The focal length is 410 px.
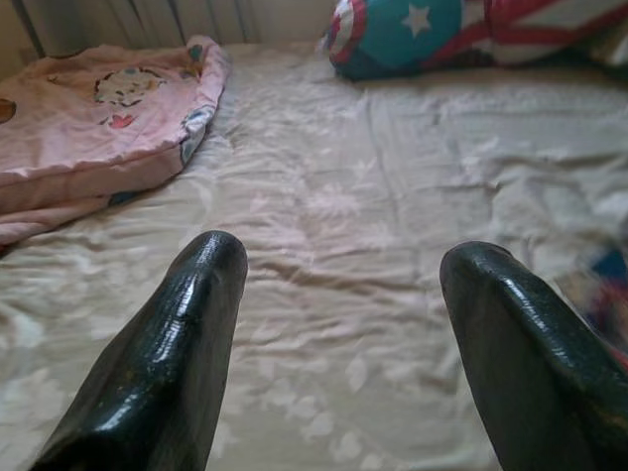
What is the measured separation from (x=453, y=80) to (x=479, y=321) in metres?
0.99

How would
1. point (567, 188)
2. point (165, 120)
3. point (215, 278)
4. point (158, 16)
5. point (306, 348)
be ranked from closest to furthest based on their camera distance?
point (215, 278), point (306, 348), point (567, 188), point (165, 120), point (158, 16)

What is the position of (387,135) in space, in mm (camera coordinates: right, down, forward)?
(140, -192, 762)

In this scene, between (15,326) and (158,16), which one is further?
(158,16)

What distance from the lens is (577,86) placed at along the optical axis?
872mm

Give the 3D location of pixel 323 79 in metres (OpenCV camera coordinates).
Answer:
(0.024, -0.399, 1.017)

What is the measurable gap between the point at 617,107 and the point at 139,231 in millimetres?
923

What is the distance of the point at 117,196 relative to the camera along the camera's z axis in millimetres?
619

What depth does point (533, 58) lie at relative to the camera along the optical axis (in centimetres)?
95.4

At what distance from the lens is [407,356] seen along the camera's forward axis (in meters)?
0.38

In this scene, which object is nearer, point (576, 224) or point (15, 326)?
point (15, 326)

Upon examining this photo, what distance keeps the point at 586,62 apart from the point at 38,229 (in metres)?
1.19

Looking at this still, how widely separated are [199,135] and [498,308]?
2.419ft

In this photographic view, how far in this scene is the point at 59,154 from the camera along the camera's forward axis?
0.72 metres

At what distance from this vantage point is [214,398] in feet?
0.26

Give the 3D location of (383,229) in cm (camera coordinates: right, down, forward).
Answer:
(9.4, -0.8, 54.3)

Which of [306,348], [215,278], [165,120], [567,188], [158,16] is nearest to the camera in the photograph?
[215,278]

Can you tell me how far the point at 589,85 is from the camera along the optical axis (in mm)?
872

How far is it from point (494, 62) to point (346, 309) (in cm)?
86.8

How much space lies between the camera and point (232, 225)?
56.9cm

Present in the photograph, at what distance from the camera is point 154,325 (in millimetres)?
62

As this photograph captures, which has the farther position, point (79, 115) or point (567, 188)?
point (79, 115)

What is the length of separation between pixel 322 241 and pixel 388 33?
64.2 centimetres
